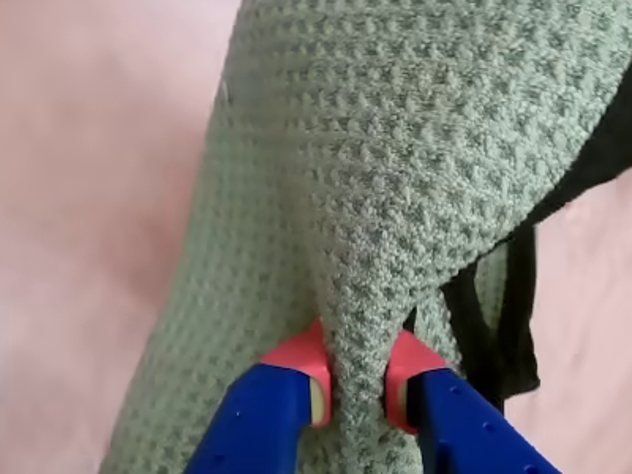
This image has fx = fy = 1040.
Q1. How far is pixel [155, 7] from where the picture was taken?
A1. It's roughly 35cm from the lens.

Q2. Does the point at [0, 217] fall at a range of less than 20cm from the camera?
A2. No

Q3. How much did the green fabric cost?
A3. The photo doesn't show its price, so I can't tell.

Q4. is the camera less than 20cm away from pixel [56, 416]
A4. No

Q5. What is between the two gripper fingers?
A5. A fold of grey-green cloth

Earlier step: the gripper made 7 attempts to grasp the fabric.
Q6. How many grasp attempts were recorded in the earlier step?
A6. 7 attempts

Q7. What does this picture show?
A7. A gripper with blue and red fingers is pinching a grey-green textured cloth with black trim above a blurry pink surface.

